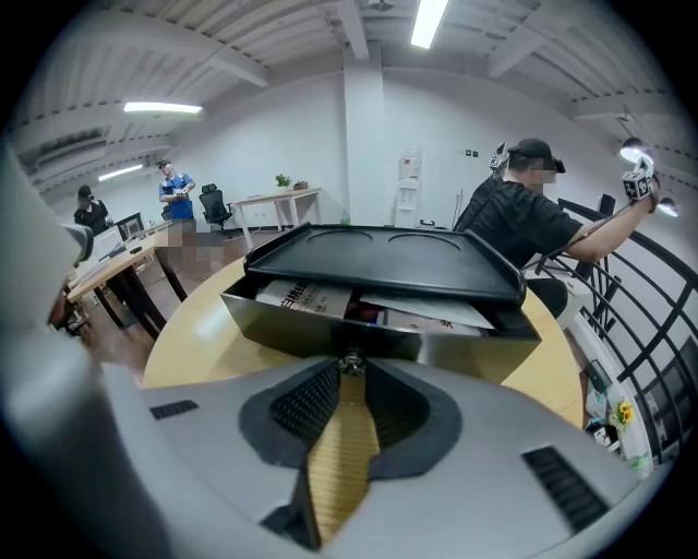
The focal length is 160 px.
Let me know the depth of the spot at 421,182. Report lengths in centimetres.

The spot at 421,182 sits about 210.1 centimetres away.

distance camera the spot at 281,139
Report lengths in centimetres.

Its depth is about 213.8 centimetres.

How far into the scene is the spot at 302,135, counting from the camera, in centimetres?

Roughly 208.6 centimetres.

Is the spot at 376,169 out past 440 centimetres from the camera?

No.

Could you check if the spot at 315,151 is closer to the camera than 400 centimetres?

Yes.

